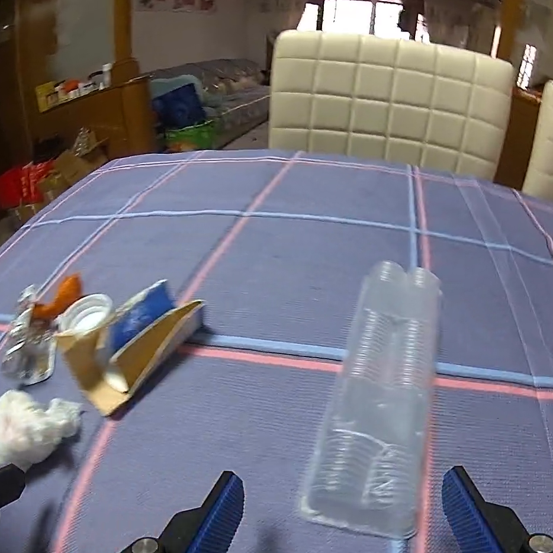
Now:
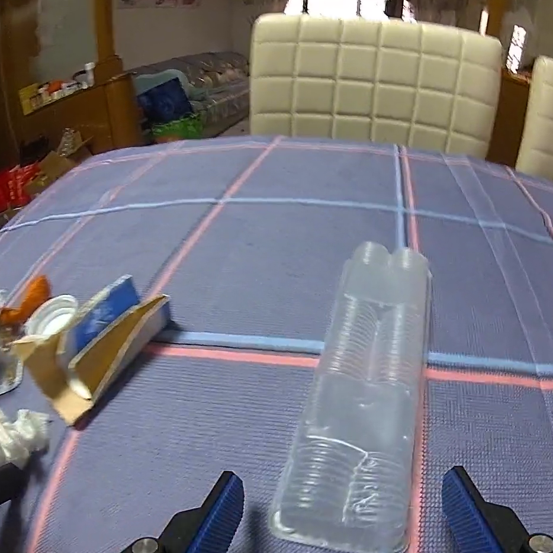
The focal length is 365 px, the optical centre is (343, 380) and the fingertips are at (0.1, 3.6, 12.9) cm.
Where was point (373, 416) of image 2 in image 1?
[390, 414]
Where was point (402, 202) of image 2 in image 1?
[415, 222]
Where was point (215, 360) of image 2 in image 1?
[245, 362]
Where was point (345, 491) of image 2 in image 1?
[366, 477]
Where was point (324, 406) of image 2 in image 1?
[347, 405]
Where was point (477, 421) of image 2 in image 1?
[479, 424]
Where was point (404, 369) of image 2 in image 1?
[417, 376]
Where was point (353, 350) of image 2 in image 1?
[373, 357]
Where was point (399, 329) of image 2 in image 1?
[412, 341]
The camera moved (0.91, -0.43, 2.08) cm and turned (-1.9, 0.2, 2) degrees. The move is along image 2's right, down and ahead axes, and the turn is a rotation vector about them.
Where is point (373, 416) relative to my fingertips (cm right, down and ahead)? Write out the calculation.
In image 1: (390, 414)
Lens distortion: small
With the camera's turn undone = (390, 414) rotated by (1.9, -0.2, -2) degrees = (390, 400)
Shift in x = 390 - 373 = 17 px
Pixels from centre = 390 - 343 = 47 px
Depth = (focal length * move right - pixels from centre * move ahead) / shift = (365 * 0.91 - 47 * 2.08) / 17 = (332.15 - 97.76) / 17 = 234.39 / 17 = 13.8 cm
Right of the camera = (x - centre x) * depth / focal length = (373 - 343) * 13.8 / 365 = 1.1 cm
Down from the camera = (y - centre y) * depth / focal length = (416 - 380) * 13.8 / 365 = 1.4 cm
Offset = (right, down, depth) - fingertips = (1.1, 1.4, 13.8) - (0.1, 3.6, 12.9) = (1.0, -2.2, 0.9) cm
Between the fingers? no
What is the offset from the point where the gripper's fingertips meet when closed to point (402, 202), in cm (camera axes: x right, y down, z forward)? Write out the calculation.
In image 1: (415, 222)
Lens distortion: too large to triangulate
Depth by eye: about 28.9 cm
Right of the camera: about 5.2 cm
Down from the camera: about -15.6 cm
Offset = (right, down, depth) - fingertips = (5.2, -15.6, 28.9) - (0.1, 3.6, 12.9) = (5.1, -19.2, 16.0) cm
Between the fingers? no
